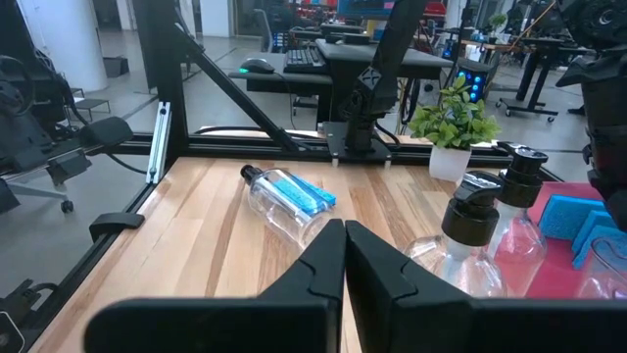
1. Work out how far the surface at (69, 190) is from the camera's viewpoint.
1.987 m
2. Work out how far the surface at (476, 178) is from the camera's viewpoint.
0.207 m
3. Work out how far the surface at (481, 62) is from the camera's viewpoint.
4.642 m
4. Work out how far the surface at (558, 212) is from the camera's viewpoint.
0.446 m
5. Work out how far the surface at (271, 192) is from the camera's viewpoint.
0.462 m
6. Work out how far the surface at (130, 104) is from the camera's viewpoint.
3.523 m
